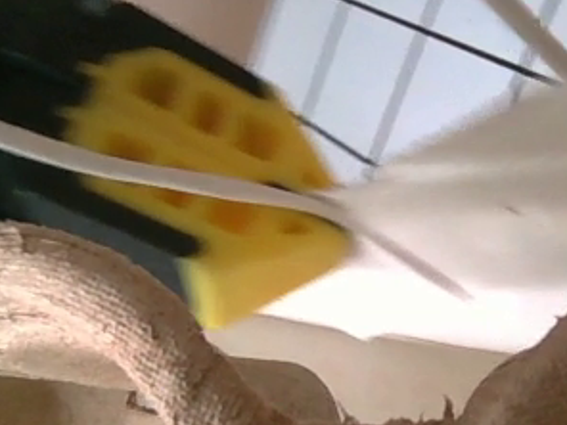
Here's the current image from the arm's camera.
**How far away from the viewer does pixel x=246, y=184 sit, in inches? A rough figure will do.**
7 inches

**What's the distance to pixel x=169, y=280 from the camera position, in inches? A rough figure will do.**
6 inches

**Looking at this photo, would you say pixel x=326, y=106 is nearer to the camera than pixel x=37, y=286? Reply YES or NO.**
NO

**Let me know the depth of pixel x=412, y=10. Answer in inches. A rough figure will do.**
22 inches

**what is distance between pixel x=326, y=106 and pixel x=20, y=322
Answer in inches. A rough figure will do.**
21 inches

